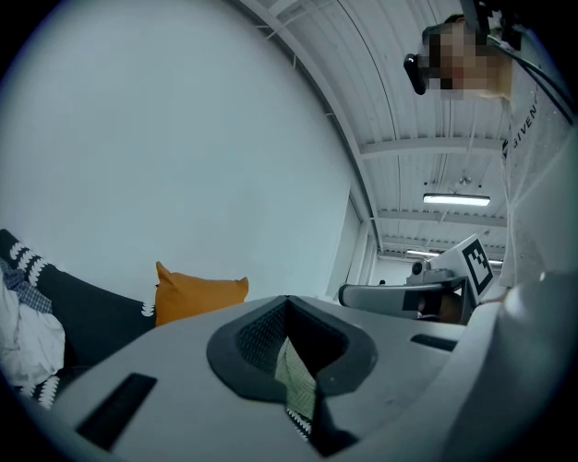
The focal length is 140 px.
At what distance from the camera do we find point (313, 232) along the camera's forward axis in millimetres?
1208

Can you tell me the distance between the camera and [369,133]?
1.47 meters

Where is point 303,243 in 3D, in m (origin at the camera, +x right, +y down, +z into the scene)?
(0.114, 0.104, 1.108)

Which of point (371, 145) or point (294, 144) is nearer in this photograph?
point (294, 144)

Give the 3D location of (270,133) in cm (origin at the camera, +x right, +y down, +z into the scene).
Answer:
(-11.5, -63.8, 79.0)

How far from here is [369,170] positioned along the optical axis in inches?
80.77

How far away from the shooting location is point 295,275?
1053 mm

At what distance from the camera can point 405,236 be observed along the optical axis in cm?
355.7

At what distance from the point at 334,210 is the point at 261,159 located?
103.7 cm

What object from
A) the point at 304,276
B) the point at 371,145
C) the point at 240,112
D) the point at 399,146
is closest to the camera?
the point at 240,112

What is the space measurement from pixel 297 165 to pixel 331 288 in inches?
76.45

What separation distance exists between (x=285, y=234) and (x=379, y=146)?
5.894 ft

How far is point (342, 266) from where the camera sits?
239.7cm

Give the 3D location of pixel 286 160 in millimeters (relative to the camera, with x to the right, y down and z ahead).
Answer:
(-15, -493, 914)

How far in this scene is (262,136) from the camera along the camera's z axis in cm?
74.6

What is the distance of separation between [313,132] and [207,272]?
140.9 centimetres

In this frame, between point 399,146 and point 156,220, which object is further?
point 399,146

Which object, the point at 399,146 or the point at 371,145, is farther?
the point at 371,145

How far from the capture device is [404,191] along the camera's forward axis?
2.13 meters

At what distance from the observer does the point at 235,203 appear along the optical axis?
0.67 metres

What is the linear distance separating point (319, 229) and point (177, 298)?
3.777 ft

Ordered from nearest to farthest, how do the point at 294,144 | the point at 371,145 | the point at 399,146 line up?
the point at 294,144, the point at 399,146, the point at 371,145

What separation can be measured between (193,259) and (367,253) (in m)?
4.09
